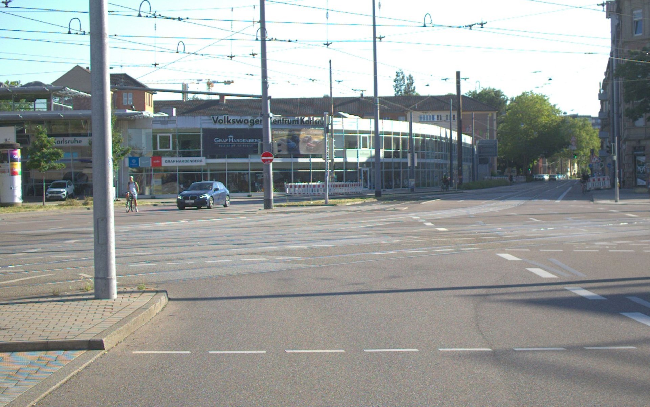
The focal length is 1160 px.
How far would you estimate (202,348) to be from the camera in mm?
10663

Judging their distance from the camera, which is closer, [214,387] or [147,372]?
[214,387]

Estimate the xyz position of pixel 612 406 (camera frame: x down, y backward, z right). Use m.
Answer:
(1.44, -8.13, 2.03)

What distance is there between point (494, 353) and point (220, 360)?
2.54 m

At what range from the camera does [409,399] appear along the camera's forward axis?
27.5 feet

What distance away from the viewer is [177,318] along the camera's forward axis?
12.9 m

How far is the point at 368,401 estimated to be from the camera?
819 centimetres

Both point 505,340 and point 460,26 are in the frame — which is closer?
point 505,340

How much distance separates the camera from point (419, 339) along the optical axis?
37.8ft

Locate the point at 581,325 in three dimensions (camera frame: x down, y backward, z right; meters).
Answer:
(1.38, -12.85, 2.87)

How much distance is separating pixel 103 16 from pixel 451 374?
655 centimetres

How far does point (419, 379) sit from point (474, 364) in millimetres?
811

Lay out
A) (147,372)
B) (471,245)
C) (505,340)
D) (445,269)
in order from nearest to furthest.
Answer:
(147,372) → (505,340) → (445,269) → (471,245)

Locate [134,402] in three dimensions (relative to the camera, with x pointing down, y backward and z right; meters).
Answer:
(1.40, -8.10, -1.32)

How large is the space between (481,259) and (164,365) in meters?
12.4

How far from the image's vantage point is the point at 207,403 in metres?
8.09

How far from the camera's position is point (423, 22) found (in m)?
29.6

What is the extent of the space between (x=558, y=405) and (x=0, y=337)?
203 inches

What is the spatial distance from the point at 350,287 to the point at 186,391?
811 centimetres

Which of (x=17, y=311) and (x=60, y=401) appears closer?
(x=60, y=401)

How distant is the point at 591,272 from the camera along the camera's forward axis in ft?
62.7

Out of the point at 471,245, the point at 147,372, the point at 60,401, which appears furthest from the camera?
the point at 471,245

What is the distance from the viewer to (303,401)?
26.7ft
